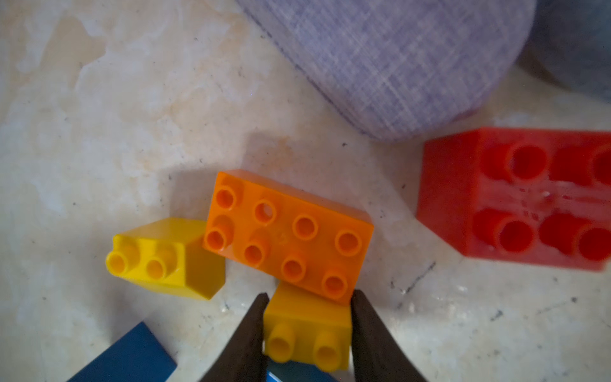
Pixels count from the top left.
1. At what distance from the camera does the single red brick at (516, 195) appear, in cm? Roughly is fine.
5 centimeters
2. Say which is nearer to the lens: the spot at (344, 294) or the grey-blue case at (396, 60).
the grey-blue case at (396, 60)
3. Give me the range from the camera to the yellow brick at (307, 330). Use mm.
74 millimeters
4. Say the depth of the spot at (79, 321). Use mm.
132 millimeters
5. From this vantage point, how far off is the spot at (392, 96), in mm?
63 millimeters
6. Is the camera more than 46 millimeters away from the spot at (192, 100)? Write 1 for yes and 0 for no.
1
